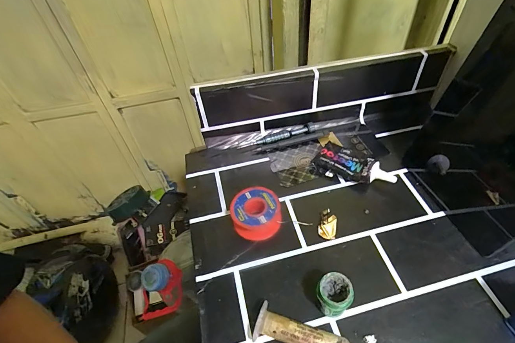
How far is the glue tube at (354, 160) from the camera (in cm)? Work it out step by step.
Edge pixels: (313, 157), (397, 179)
Physical size across the line of sight ~ 10.8 cm
Size in pixels = sqrt((397 - 313)**2 + (179 - 157)**2) = 87 px
Focal length ~ 290 px
Depth = focal length * physical size / size in pixels = 290 * 10.8 / 87 = 36.0 cm
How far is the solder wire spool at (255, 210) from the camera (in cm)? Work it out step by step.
Edge pixels: (255, 186), (256, 241)
Physical size across the line of sight ~ 6.1 cm
Size in pixels = sqrt((256 - 255)**2 + (241 - 186)**2) = 55 px
Depth = focal length * physical size / size in pixels = 290 * 6.1 / 55 = 32.2 cm
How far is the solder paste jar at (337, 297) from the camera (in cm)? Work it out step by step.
Edge pixels: (335, 271), (335, 317)
Physical size across the line of sight ~ 4.1 cm
Size in pixels = 317 - 271 = 46 px
Depth = focal length * physical size / size in pixels = 290 * 4.1 / 46 = 25.8 cm
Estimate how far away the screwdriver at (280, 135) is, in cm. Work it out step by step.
Edge pixels: (253, 143), (314, 126)
Physical size across the line of sight ~ 9.0 cm
Size in pixels = sqrt((314 - 253)**2 + (143 - 126)**2) = 63 px
Depth = focal length * physical size / size in pixels = 290 * 9.0 / 63 = 41.4 cm
